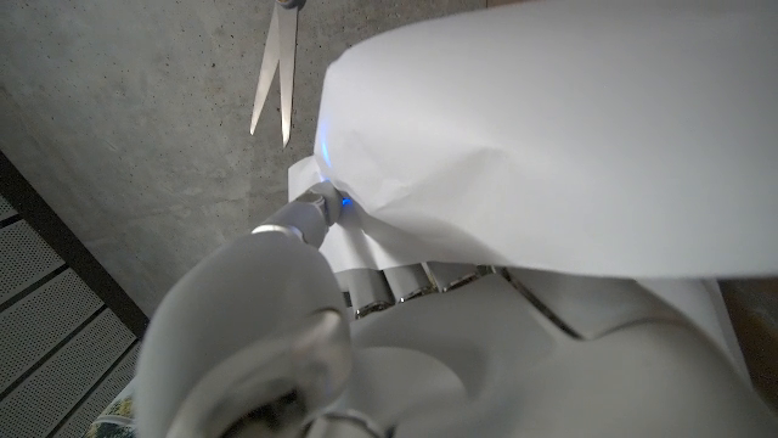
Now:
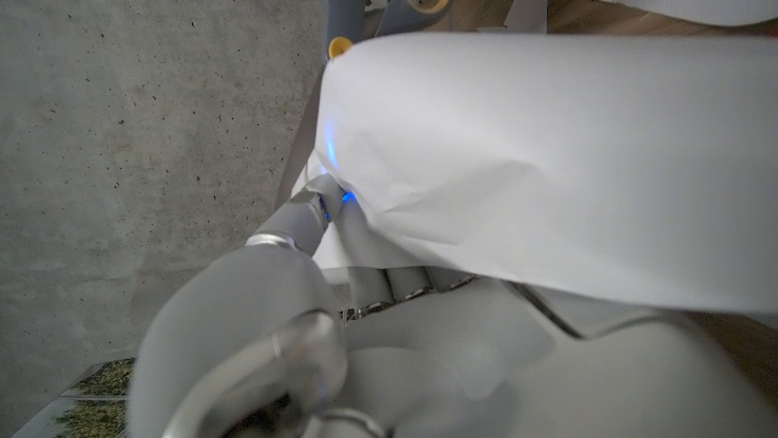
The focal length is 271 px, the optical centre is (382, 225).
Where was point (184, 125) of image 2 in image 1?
[259, 59]
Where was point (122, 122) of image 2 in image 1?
[213, 65]
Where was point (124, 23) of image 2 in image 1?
out of view
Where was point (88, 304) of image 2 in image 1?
[222, 219]
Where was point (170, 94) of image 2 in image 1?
[243, 29]
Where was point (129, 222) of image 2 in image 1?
[235, 153]
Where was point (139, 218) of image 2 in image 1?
[241, 150]
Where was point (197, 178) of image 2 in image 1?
[277, 109]
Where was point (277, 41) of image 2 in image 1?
out of view
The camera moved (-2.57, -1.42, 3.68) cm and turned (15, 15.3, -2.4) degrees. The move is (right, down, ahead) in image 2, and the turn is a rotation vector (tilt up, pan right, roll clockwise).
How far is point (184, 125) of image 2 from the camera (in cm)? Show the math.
In image 1: (259, 59)
Lens distortion: small, but non-square pixels can throw off triangulation
Estimated depth ≈ 65.6 cm
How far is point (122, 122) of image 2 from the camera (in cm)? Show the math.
In image 1: (213, 65)
Lens distortion: small, but non-square pixels can throw off triangulation
Estimated depth ≈ 63.3 cm
